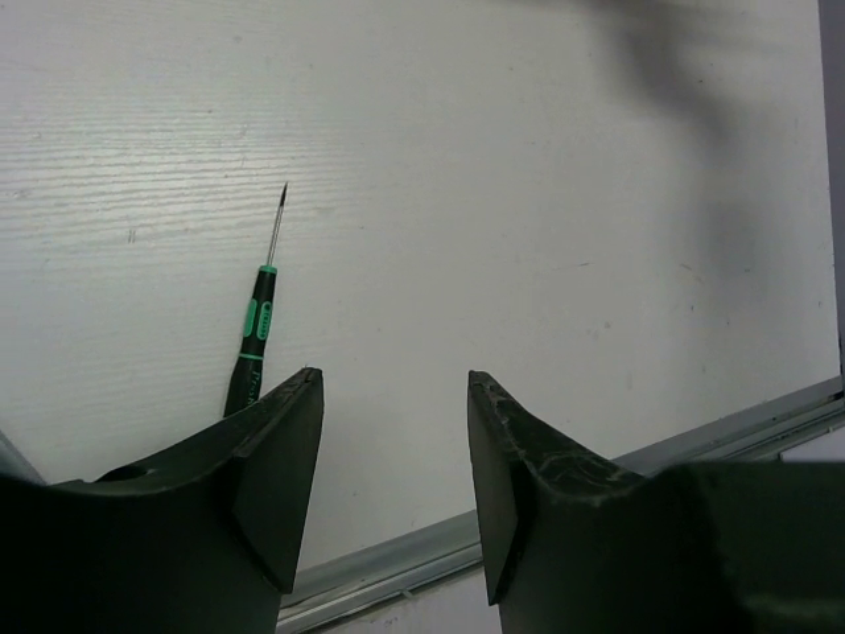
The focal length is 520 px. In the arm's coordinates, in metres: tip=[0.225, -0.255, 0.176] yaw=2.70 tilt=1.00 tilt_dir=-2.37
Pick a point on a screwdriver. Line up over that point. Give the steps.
Screwdriver: pixel (244, 386)
Where the gripper would land: (269, 356)
Offset right in the picture ≈ -0.015 m
Offset up in the picture ≈ -0.015 m
Picture right, in the arm's axes = (cos(yaw), sin(yaw)) = (cos(2.70), sin(2.70)) = (-0.904, 0.427)
Picture up, in the arm's axes = (-sin(yaw), cos(yaw)) = (-0.427, -0.904)
Move = offset right × picture right + offset up × picture up = -0.015 × (-0.904, 0.427) + (-0.015) × (-0.427, -0.904) = (0.020, 0.007) m
New position = tip + move = (0.225, -0.255) + (0.020, 0.007) = (0.245, -0.248) m
Length of the move = √(0.020² + 0.007²) = 0.021 m
Already lined up (within 0.02 m)? 0.021 ≥ 0.02, so no
